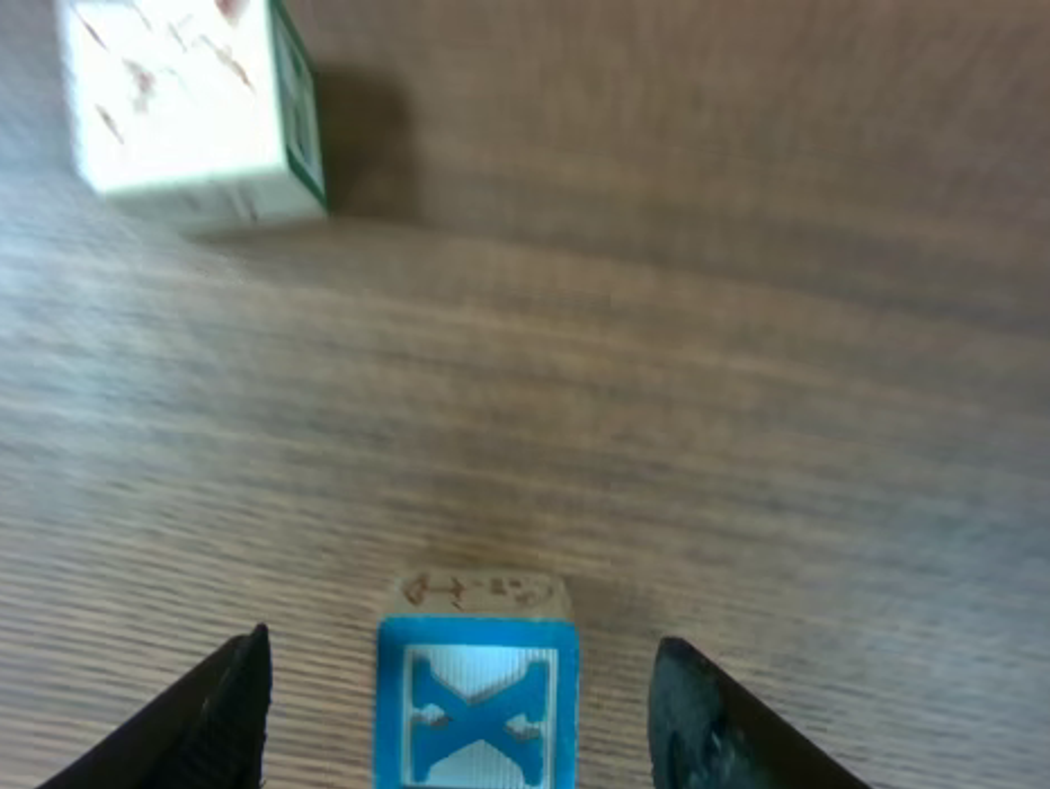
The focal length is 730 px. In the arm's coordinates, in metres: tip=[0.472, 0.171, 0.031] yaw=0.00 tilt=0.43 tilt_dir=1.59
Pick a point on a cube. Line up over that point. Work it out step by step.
Cube: pixel (478, 652)
Where the gripper would land: (459, 650)
Error right in the picture ~ 0.003 m
Error up in the picture ~ 0.000 m
Picture right, in the arm's axes = (cos(yaw), sin(yaw)) = (cos(0.00), sin(0.00)) = (1.000, 0.000)
Picture up, in the arm's axes = (-sin(yaw), cos(yaw)) = (0.000, 1.000)
Move = error right * picture right + error up * picture up = 0.003 * (1.000, 0.000) + 0.000 * (0.000, 1.000) = (0.003, 0.000) m
Target = tip + move = (0.472, 0.171) + (0.003, 0.000) = (0.475, 0.171) m
Length of the move = sqrt(0.003**2 + 0.000**2) = 0.003 m
Lined up to begin with (within 0.02 m)? 0.003 < 0.02, so yes
